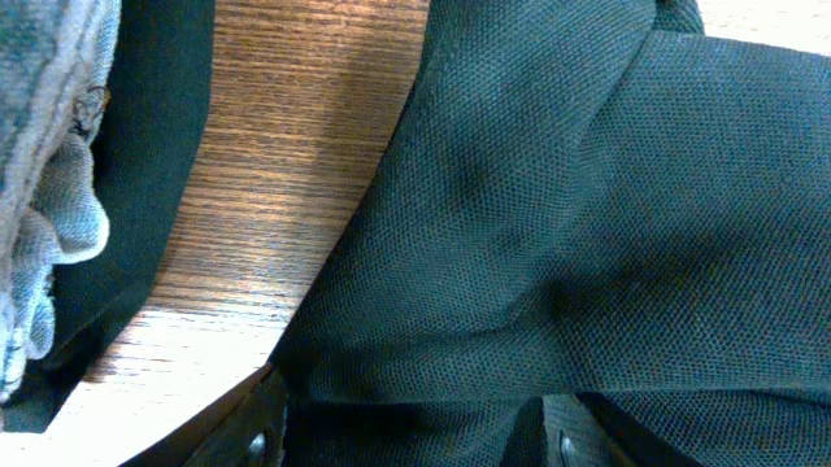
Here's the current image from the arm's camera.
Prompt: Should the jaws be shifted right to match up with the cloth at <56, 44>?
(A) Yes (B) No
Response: (B)

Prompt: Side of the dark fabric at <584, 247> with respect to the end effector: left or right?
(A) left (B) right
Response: (B)

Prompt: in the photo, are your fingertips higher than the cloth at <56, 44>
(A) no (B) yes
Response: (A)

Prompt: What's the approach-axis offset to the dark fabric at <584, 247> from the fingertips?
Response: 13 mm.

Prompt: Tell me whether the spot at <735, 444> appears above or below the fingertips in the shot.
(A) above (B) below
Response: (B)

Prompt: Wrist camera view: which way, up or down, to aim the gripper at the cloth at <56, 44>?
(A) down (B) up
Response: (B)

